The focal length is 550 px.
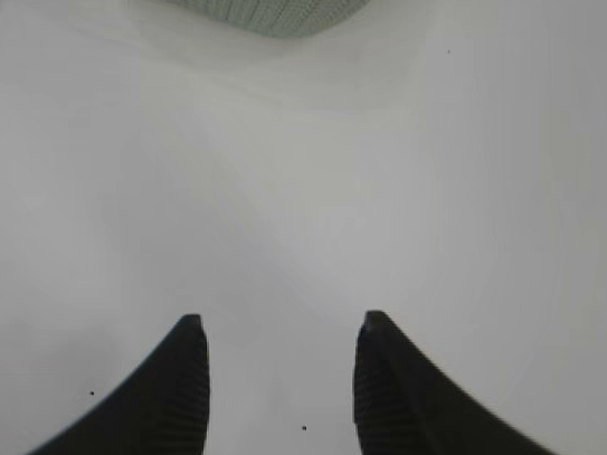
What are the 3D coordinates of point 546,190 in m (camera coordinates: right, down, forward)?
(0.138, -0.021, 0.319)

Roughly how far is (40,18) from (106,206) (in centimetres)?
9.5

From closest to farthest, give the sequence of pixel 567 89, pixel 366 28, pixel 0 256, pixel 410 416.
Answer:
pixel 410 416 → pixel 0 256 → pixel 366 28 → pixel 567 89

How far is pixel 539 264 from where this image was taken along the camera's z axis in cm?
31.3

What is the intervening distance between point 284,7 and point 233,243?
4.42 inches

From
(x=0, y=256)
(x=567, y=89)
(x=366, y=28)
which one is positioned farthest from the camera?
(x=567, y=89)

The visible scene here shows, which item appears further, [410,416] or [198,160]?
[198,160]

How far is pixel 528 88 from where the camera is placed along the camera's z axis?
322 millimetres

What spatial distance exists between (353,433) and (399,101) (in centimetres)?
17.6

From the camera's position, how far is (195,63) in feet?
0.900

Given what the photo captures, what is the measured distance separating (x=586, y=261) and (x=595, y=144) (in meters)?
0.069

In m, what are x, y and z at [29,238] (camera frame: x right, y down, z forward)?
(-0.125, 0.005, 0.248)

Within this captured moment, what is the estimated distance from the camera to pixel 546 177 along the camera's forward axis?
319mm

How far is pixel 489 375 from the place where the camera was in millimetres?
300

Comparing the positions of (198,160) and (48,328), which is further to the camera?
(198,160)

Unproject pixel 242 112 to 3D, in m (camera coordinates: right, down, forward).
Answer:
(-0.031, -0.059, 0.278)

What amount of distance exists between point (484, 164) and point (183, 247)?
171mm

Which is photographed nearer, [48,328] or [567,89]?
[48,328]

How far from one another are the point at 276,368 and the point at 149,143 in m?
0.127

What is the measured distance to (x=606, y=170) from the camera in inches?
12.99

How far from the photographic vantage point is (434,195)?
301 mm

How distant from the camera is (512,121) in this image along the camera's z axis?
317 millimetres

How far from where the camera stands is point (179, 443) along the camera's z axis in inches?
3.51
